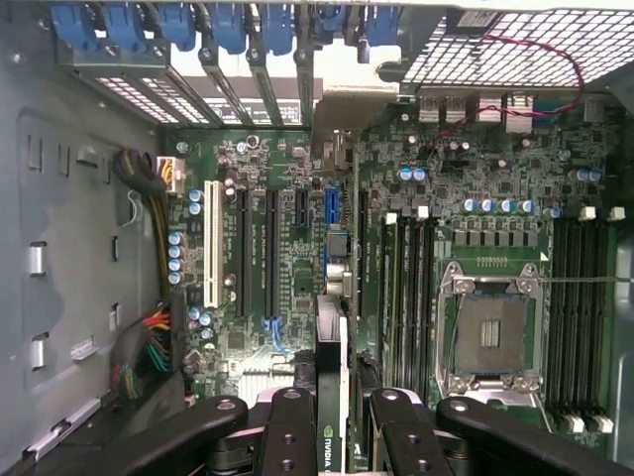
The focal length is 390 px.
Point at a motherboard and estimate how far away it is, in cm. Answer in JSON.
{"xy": [463, 245], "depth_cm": 27.6}
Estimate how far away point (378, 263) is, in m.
0.28
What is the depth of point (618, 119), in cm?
27.2
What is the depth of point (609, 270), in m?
0.28
